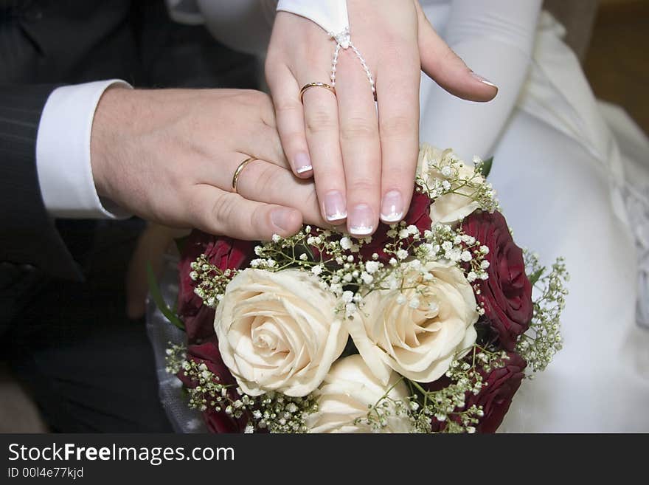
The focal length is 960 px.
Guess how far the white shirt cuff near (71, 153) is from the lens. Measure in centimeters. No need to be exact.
63 centimeters.
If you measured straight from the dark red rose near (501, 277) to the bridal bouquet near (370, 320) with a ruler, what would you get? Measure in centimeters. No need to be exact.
8 centimeters.
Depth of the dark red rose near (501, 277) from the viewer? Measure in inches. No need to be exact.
21 inches.
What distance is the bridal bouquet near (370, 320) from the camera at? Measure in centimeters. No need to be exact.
50 centimeters.
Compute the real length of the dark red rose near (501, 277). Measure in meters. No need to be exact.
0.08 meters.
